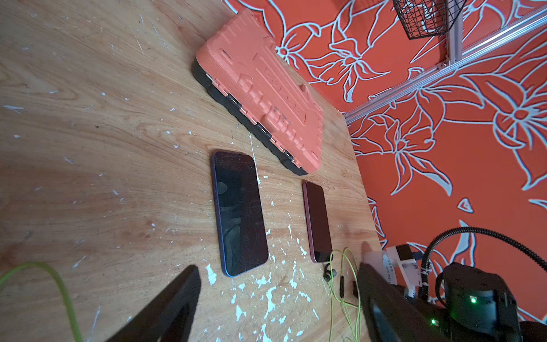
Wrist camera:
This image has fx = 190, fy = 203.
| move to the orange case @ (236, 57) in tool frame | Left by 5.7 centimeters, up by 9.3 centimeters and forward by 24.7 centimeters. |
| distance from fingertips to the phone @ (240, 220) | 16.7 centimeters. |
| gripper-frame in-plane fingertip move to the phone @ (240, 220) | Left by 4.8 centimeters and down by 8.7 centimeters. |
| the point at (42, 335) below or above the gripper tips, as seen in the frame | Below. |
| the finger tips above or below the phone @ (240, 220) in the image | Below. |
